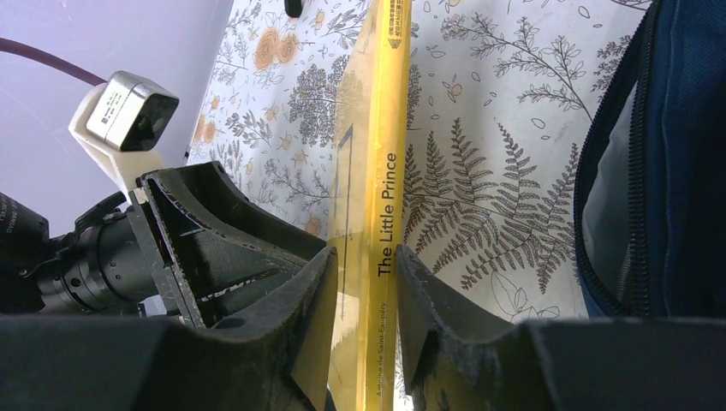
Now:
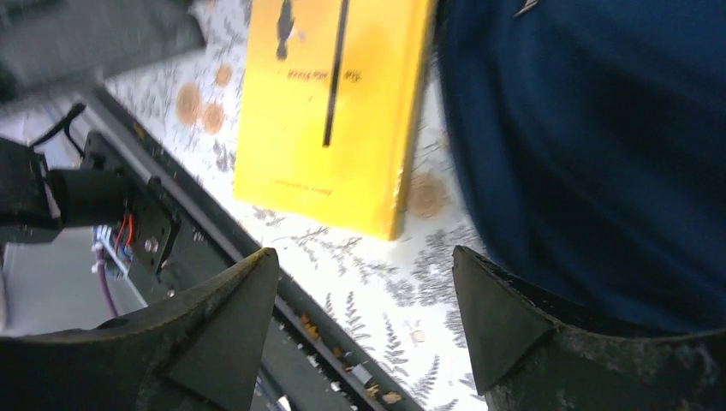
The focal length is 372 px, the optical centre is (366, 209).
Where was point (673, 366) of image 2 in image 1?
on the gripper
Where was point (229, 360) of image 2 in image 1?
on the gripper
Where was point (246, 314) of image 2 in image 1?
on the gripper
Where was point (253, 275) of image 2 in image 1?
on the gripper
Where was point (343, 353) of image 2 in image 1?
out of view
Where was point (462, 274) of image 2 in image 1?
on the gripper
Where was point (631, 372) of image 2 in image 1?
on the gripper
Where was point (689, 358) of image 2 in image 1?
on the gripper
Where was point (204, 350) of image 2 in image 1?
on the gripper
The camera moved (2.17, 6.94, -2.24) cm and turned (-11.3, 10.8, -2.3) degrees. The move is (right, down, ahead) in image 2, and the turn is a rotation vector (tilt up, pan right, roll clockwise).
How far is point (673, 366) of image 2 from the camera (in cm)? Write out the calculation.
In image 1: it moves with the camera, so can't triangulate
Estimated depth ≈ 4.6 cm
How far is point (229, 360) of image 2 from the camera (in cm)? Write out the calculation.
In image 1: it moves with the camera, so can't triangulate
Estimated depth ≈ 9.7 cm
